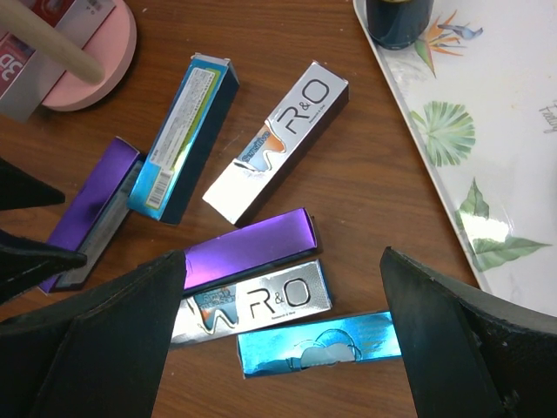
Relative to the teal carton located at column 178, row 154, the glossy blue carton located at column 360, row 339 is on the right in the image.
The vertical direction in the picture that takes the glossy blue carton located at column 360, row 339 to the teal carton located at column 178, row 154 is up.
